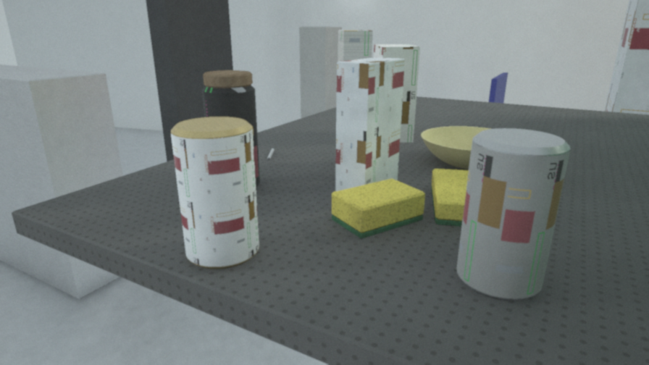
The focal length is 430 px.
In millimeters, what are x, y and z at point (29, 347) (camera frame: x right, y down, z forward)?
(-1022, 571, 1482)

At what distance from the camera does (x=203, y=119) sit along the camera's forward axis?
372 mm

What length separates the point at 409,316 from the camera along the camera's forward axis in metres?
0.312

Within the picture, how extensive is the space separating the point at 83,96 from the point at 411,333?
5.551 ft

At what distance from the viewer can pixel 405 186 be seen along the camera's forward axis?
472 mm

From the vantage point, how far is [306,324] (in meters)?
0.305

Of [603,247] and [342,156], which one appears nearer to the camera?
[603,247]

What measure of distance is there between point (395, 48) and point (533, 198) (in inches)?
19.23

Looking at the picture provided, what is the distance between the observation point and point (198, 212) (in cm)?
35.0

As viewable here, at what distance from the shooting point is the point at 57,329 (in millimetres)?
1567

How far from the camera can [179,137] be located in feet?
1.093

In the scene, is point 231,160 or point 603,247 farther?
point 603,247

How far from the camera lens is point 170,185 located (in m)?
0.567

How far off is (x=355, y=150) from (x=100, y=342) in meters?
1.439

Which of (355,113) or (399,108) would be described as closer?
(355,113)

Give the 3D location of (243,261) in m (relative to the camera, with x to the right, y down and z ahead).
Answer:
(-0.071, 0.070, 0.376)

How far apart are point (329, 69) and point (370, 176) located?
1.932m
